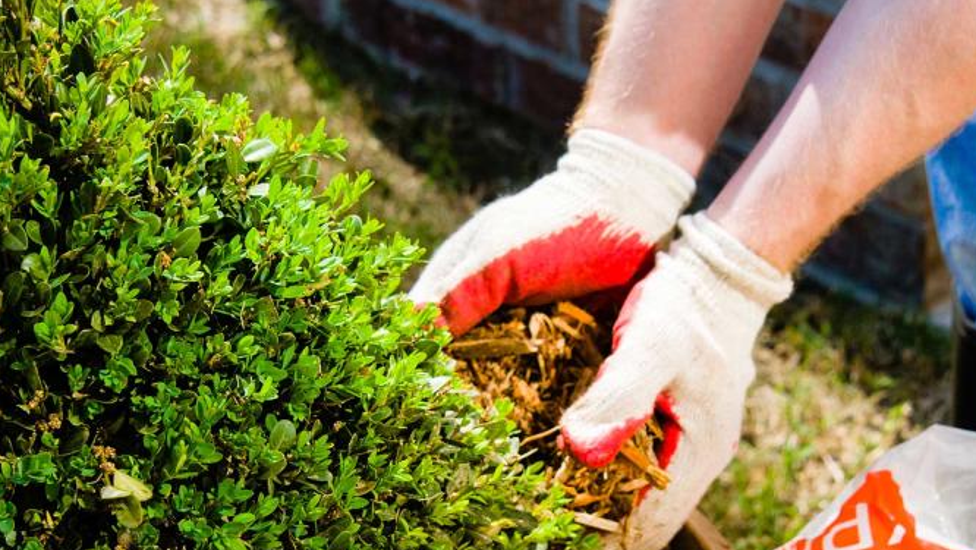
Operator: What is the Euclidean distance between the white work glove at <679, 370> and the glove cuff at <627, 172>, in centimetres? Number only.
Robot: 12.3
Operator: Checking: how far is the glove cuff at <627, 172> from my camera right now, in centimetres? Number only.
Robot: 120.8
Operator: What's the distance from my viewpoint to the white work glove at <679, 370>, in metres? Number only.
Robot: 1.143
